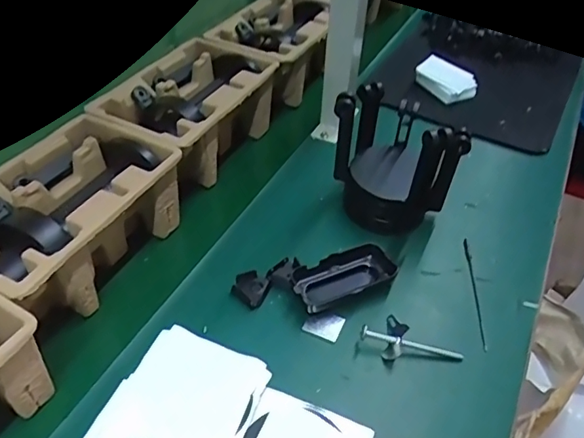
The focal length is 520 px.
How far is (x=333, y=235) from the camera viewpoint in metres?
0.618

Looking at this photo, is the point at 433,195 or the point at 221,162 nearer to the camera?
the point at 433,195

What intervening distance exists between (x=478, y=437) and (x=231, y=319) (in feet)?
0.827

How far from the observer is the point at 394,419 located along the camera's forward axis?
45.9 cm

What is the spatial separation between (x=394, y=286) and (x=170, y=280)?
26.6 cm

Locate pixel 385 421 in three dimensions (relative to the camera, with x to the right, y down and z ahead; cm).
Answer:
(8.2, 17.9, 45.7)

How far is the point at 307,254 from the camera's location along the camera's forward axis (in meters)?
0.581

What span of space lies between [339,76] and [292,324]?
1.201 ft

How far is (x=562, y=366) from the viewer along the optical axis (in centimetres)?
85.0

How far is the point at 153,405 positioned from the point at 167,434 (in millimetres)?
39

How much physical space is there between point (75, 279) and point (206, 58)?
382mm

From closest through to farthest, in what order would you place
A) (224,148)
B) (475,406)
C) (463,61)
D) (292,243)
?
(475,406)
(292,243)
(224,148)
(463,61)

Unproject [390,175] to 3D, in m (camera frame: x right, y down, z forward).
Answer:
(0.117, -0.052, 0.613)

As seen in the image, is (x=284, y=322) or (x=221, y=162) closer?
(x=284, y=322)

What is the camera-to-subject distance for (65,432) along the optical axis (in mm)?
432

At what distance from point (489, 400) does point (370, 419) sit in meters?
0.115

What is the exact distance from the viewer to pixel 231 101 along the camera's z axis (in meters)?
0.633

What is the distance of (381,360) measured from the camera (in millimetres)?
502

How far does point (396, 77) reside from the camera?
2.895 ft

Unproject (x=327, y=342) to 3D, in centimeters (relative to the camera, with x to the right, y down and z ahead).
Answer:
(3.5, 12.2, 51.1)

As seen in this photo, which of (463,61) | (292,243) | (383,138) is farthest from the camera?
(463,61)

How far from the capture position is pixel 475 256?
0.595 metres

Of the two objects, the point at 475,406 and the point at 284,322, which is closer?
the point at 475,406
